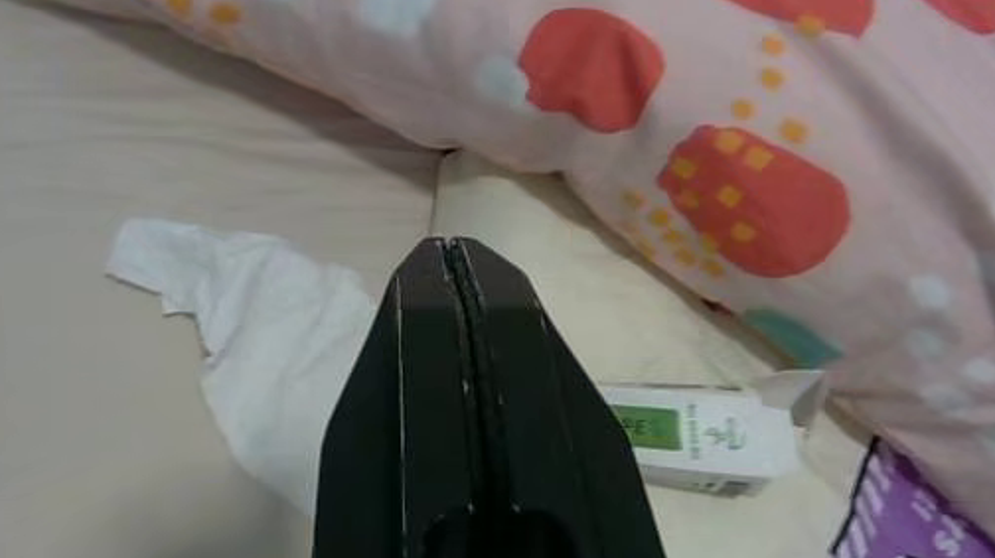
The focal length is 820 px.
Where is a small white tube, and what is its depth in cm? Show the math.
Location: (705, 432)
Opposite edges: (713, 386), (722, 494)
Size in the image = √((722 − 713)² + (494 − 386)²) = 108 px
True size ≈ 4.3 cm
Depth = focal length × true size / size in the image = 820 × 4.3 / 108 = 32.6 cm
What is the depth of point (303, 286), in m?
0.396
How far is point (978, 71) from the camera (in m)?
0.328
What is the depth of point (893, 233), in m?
0.311
